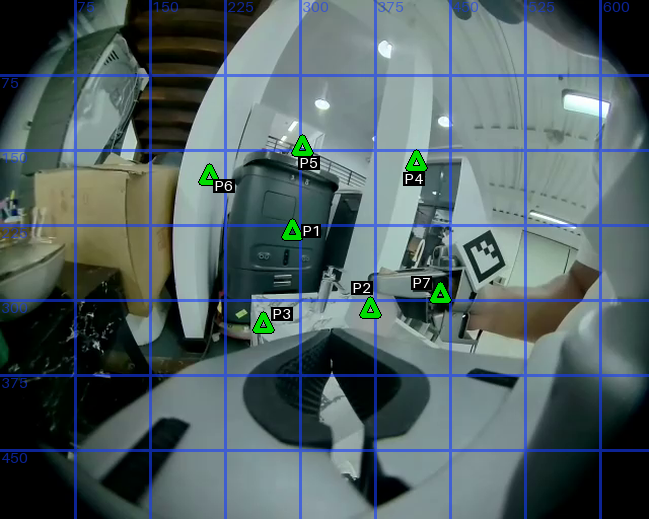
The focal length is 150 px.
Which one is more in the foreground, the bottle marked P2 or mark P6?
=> The bottle marked P2, it seems.
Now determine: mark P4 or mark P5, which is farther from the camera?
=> Mark P5 lies farther out.
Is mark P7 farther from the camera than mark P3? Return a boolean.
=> False
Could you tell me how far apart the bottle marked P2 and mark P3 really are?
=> I'd say 10.9 inches.
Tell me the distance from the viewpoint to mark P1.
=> That's 30.6 inches.
